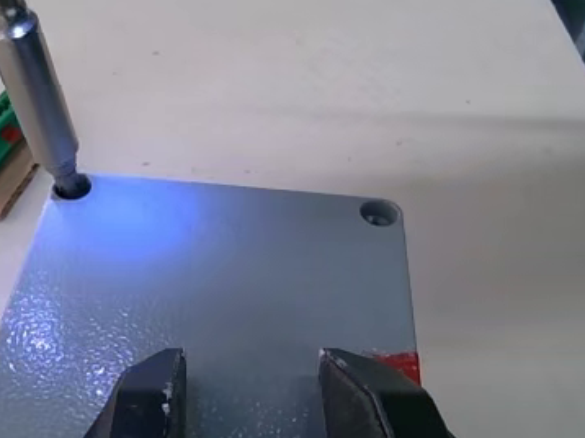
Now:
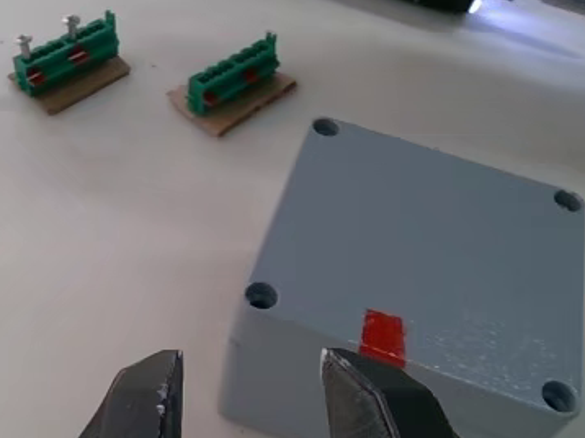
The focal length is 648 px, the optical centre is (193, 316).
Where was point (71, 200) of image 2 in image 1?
out of view
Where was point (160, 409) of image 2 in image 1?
on the gripper
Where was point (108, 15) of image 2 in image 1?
out of view
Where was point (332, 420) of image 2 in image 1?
on the gripper
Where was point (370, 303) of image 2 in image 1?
out of view
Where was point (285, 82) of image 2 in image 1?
hidden
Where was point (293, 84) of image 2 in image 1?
hidden
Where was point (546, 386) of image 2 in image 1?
out of view
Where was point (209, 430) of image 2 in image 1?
out of view
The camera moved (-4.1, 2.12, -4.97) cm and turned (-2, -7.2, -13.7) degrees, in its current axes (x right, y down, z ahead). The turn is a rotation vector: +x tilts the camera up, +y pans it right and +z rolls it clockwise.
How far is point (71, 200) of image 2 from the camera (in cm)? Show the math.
Match in image 1: out of view, so can't triangulate
Estimated depth ~ 23.1 cm
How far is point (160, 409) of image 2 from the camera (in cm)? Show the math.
Match in image 1: it moves with the camera, so can't triangulate
Estimated depth ~ 7.4 cm
